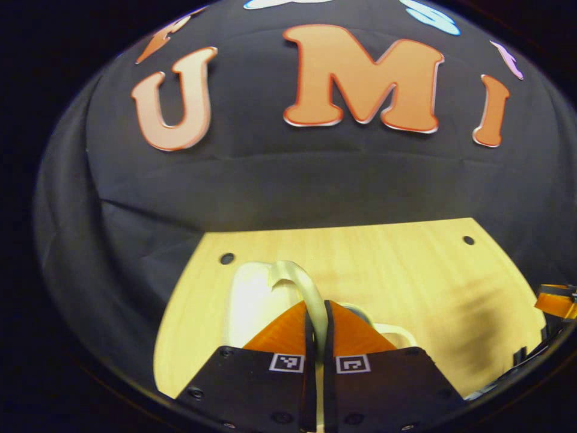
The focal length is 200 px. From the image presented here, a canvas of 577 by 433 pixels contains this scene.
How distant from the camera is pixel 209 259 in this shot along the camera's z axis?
24.71 inches

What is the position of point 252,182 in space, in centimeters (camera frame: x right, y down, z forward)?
(-10.6, -10.9, 53.6)

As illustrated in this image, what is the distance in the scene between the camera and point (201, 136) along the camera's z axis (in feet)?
1.398

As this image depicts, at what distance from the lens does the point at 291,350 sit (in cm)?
7.4

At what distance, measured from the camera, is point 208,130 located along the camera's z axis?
1.366ft

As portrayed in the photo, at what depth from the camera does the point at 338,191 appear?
54.4 centimetres

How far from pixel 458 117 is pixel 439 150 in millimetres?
138

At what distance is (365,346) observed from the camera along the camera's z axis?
0.070m

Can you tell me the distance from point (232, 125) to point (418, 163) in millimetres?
515

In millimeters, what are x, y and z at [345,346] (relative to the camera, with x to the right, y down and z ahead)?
(25, 75, 73)

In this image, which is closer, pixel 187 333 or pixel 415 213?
pixel 187 333

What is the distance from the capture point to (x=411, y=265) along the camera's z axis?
479mm

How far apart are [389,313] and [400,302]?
0.161 feet

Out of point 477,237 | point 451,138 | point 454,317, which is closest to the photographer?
point 454,317

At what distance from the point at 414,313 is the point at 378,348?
429 mm

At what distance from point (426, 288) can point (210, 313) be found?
1.969ft

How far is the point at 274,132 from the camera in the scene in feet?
1.366

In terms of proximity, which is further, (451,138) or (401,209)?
(401,209)

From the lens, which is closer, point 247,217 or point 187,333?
point 187,333

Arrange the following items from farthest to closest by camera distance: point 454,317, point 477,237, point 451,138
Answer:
point 477,237, point 451,138, point 454,317

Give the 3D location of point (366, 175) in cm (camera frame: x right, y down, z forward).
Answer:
(21.3, -13.2, 49.1)

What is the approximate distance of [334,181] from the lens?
51.8 centimetres

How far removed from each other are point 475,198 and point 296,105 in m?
0.765
